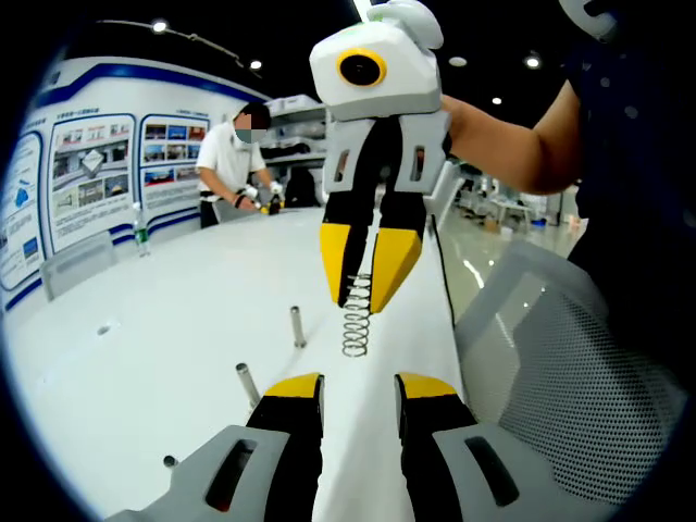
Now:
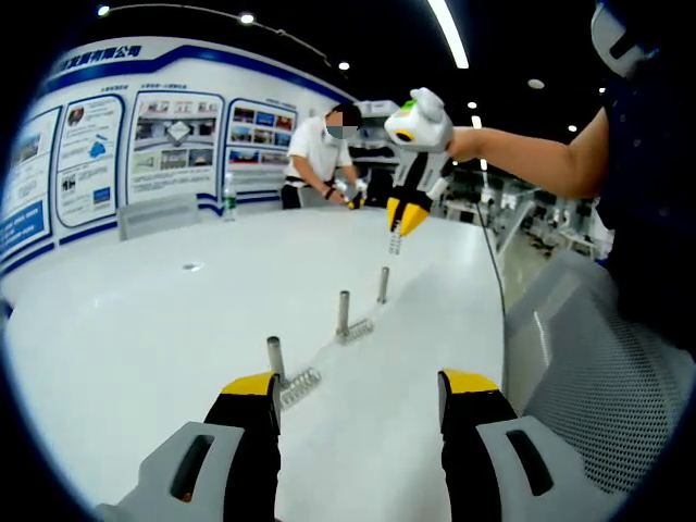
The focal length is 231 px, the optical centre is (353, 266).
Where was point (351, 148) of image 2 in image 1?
[265, 150]
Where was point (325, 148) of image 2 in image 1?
[236, 154]
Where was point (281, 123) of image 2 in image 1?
[193, 134]
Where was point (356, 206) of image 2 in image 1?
[272, 210]
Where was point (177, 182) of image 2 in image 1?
[97, 216]
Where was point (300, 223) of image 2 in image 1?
[215, 243]
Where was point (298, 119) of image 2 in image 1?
[210, 127]
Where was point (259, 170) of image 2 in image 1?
[175, 188]
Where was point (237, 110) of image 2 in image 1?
[149, 127]
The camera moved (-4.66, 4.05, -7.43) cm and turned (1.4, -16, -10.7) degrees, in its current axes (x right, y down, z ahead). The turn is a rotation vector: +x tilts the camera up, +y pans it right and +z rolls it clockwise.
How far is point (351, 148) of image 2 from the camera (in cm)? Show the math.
Match in image 1: (265, 150)
Lens distortion: too large to triangulate
Depth ≈ 225.8 cm
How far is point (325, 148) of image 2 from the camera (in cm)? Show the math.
Match in image 1: (236, 154)
Lens distortion: too large to triangulate
Depth ≈ 142.2 cm
